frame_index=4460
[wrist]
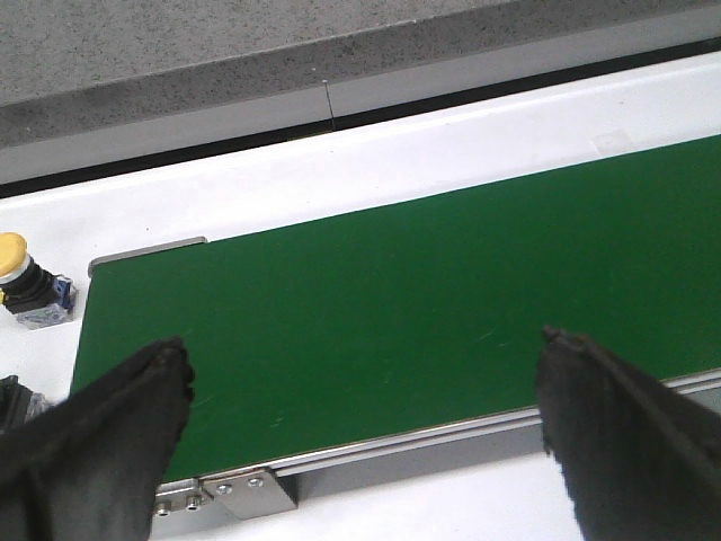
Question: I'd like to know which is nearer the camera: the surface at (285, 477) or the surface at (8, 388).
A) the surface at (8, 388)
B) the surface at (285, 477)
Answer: B

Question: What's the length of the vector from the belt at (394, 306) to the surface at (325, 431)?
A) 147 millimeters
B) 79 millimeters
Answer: B

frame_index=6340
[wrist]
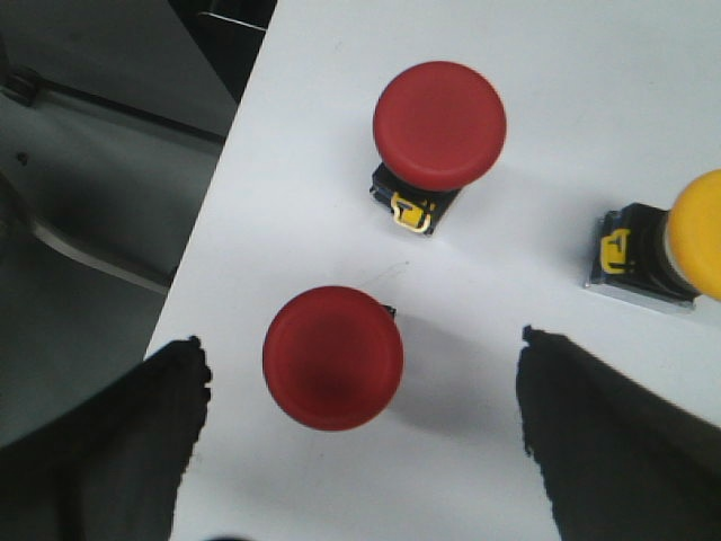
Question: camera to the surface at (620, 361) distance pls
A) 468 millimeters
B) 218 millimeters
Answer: B

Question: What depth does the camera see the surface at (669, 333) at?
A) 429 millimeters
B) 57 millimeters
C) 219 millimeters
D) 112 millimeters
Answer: C

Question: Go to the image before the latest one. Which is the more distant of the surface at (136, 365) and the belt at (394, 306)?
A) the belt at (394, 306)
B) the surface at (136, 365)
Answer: A

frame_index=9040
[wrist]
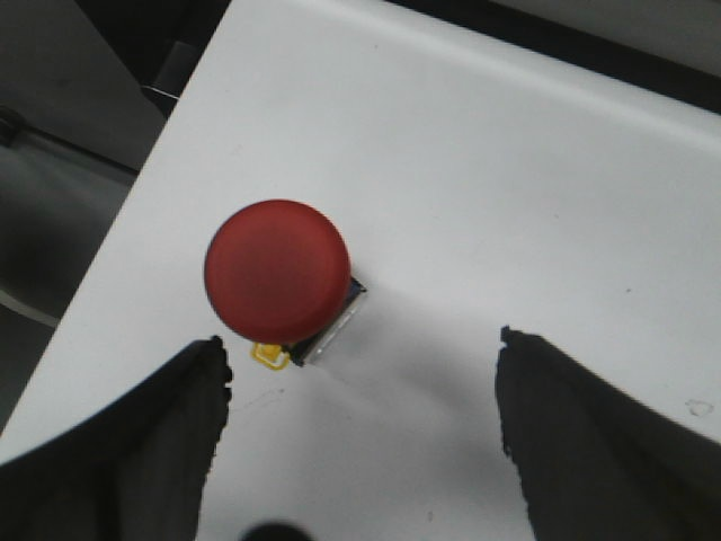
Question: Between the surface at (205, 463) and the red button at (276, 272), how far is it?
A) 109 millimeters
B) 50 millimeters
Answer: B

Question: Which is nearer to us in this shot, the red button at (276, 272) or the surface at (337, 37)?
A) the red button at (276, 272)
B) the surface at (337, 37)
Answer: A

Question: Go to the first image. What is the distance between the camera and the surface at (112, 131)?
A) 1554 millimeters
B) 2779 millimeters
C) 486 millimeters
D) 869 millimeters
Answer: C

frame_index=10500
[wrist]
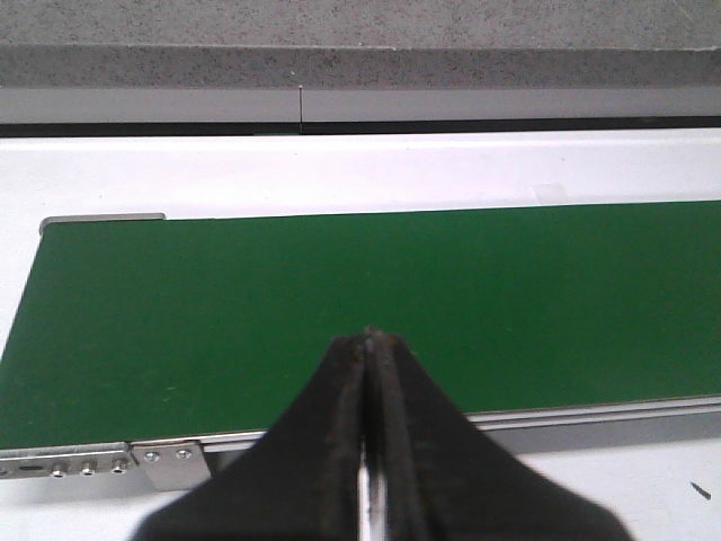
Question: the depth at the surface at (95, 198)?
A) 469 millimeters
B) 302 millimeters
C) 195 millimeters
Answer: A

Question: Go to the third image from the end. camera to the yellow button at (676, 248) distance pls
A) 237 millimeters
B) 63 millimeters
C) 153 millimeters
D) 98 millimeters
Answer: C

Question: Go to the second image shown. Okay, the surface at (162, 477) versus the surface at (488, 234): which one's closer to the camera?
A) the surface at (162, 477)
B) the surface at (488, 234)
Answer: A

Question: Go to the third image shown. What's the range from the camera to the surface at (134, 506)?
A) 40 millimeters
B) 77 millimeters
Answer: B

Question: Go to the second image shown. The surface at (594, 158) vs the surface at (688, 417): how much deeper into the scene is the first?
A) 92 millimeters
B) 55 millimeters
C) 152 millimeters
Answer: C

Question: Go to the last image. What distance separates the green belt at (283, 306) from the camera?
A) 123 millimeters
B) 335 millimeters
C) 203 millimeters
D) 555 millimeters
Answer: B

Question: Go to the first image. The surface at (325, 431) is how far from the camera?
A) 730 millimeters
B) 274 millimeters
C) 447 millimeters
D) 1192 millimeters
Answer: B

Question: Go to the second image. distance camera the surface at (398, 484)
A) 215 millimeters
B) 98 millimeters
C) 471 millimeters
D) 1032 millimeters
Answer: A

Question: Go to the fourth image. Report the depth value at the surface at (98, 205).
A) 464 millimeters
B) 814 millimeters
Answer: A

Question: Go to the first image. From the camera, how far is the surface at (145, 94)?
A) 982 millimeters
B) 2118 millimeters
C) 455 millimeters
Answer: C

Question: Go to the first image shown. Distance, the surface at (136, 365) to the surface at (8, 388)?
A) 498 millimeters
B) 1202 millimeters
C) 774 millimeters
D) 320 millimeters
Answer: D

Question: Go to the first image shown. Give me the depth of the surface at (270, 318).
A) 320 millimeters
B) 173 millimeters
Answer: A

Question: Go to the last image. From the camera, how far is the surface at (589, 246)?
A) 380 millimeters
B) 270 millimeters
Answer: A

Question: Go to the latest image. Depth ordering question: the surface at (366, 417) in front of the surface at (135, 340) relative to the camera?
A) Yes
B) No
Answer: A

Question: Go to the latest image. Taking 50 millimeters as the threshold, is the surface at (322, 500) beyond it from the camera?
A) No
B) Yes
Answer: B

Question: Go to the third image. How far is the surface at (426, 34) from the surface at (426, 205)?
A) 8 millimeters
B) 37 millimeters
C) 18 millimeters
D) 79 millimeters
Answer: D

